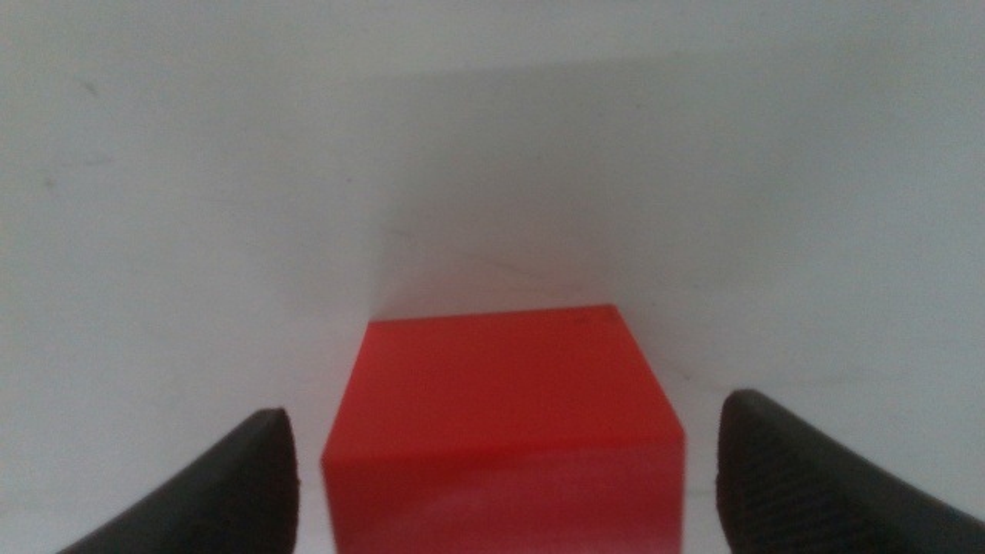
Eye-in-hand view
The cube lies roughly 18 mm from the fingertips.
